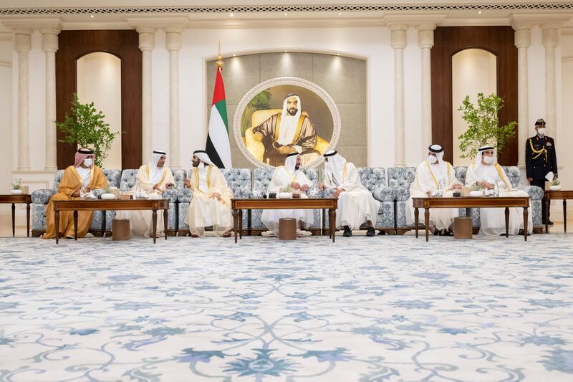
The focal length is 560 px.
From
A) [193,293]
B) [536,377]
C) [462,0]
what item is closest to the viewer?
[536,377]

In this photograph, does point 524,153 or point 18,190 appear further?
point 524,153

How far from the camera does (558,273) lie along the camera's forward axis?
4.51m

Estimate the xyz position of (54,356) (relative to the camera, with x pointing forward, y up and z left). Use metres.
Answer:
(2.32, -0.68, 0.96)

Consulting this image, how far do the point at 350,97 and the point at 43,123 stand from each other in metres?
6.38

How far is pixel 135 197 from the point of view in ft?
25.8

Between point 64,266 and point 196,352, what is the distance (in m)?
3.17

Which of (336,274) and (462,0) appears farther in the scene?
(462,0)

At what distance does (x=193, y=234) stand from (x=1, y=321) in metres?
5.41

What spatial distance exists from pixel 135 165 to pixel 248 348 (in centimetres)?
988

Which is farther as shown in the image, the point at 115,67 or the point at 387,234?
the point at 115,67

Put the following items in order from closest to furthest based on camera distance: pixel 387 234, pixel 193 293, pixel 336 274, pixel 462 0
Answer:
pixel 193 293 → pixel 336 274 → pixel 387 234 → pixel 462 0

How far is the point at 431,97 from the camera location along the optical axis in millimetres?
11633

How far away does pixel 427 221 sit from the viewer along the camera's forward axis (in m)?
7.39

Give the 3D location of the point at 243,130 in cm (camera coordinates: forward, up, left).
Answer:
(1185, 128, 91)

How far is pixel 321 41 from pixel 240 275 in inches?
323

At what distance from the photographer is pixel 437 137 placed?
11.7m

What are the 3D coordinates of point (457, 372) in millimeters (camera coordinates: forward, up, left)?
(2074, -668, -630)

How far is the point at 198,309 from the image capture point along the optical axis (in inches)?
127

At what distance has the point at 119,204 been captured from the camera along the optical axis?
724 centimetres

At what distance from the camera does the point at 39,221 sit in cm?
864

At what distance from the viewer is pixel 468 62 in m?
12.5

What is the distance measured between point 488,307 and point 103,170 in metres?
7.66
